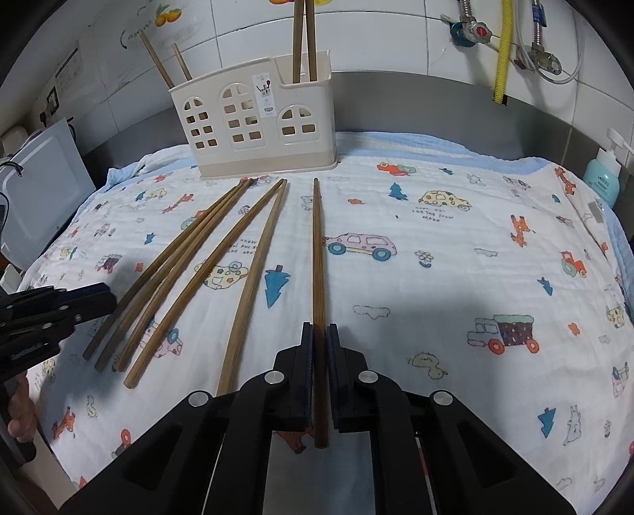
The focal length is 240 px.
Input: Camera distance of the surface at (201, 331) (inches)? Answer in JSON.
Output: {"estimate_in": 6}
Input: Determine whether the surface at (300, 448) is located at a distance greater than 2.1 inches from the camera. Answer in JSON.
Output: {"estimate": true}
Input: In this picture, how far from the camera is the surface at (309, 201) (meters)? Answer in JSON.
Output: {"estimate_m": 0.23}
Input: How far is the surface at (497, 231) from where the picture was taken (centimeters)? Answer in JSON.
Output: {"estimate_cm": 17}
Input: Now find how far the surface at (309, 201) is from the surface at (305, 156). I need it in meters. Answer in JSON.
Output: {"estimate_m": 0.07}
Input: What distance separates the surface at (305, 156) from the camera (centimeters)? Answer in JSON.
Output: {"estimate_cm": 26}
